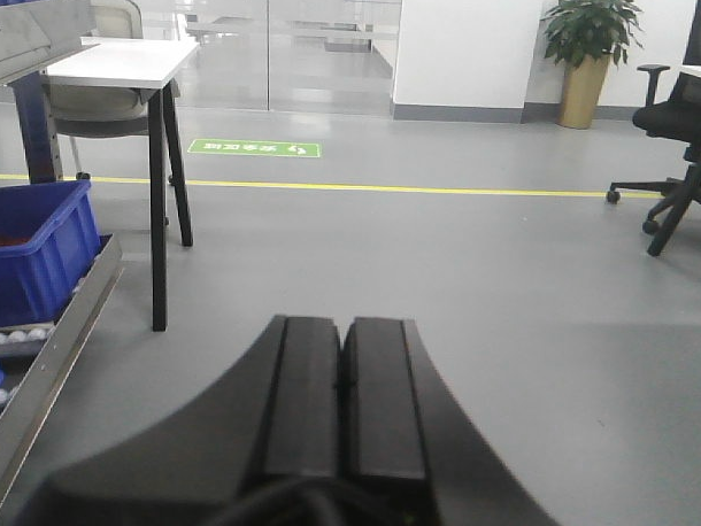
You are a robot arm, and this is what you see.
The camera is separated from the blue bin at (35, 248) by one hundred five centimetres.
Pixel (522, 269) has a depth from the camera of two hundred sixteen centimetres.
The camera sees pixel (370, 247) at a depth of two hundred twenty-six centimetres.
